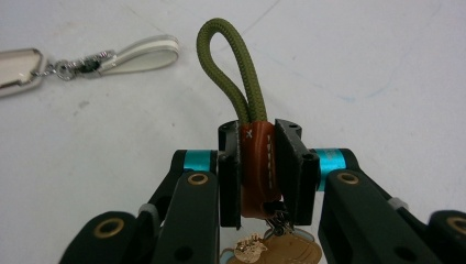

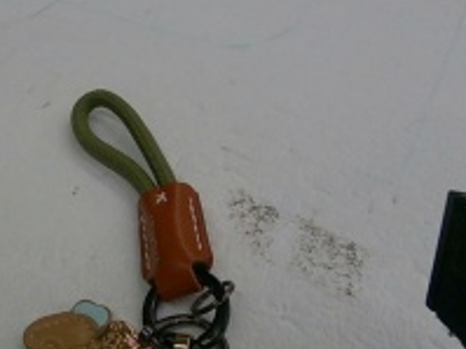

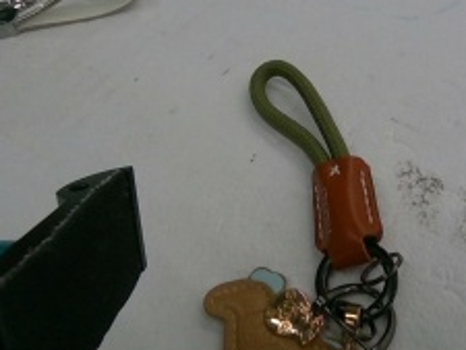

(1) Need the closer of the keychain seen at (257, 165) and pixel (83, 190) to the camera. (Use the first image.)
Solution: The keychain seen at (257, 165)
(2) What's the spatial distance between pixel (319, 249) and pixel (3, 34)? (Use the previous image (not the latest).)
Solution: About 19.9 centimeters
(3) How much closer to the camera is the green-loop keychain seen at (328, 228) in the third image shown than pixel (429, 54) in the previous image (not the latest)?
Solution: 11.0 centimeters
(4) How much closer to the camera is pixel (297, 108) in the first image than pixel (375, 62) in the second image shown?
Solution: 6.5 centimeters
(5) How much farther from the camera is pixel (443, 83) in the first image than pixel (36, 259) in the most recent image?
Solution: 12.6 centimeters
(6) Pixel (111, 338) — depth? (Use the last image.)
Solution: About 15.5 centimeters
